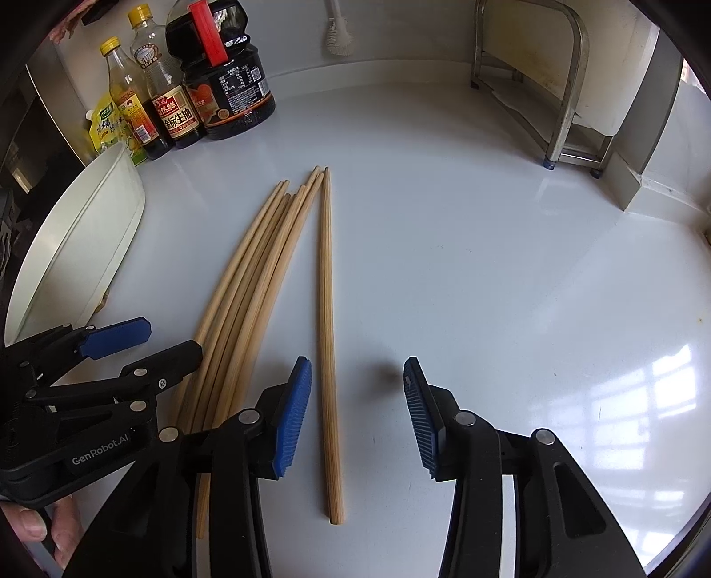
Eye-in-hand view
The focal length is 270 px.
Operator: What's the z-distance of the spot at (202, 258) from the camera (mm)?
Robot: It's about 181 mm away.
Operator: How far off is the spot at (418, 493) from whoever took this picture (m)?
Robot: Its depth is about 0.102 m.
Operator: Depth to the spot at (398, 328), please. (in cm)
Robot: 14.0 cm, roughly.
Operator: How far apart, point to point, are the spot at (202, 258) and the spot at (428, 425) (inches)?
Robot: The distance is about 7.4 in.
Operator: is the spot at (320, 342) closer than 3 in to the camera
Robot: No.
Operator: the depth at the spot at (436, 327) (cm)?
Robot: Close to 13.7 cm.
